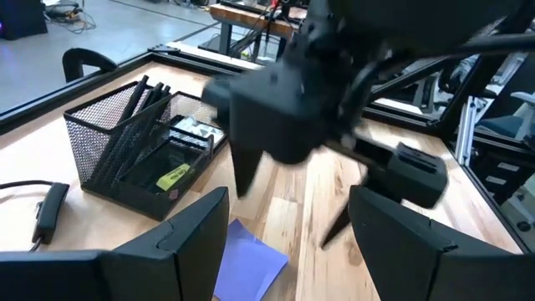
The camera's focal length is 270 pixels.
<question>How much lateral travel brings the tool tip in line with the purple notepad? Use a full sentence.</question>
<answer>The left/right displacement of the purple notepad relative to the tool tip is 3 cm to the left.</answer>
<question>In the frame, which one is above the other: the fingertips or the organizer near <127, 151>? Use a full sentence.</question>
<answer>The organizer near <127, 151> appears above the fingertips in the frame.</answer>
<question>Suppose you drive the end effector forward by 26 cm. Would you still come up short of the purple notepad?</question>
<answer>no</answer>
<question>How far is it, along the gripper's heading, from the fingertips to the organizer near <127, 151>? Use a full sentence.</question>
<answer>The forward distance from the fingertips along the gripper's pointing direction to the organizer near <127, 151> is 18 cm.</answer>
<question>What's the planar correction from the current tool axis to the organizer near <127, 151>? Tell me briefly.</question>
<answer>It's 16 cm to the left and 4 cm down.</answer>
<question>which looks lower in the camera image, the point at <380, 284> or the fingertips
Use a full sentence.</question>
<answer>In the camera image, the point at <380, 284> appears lower than the fingertips.</answer>
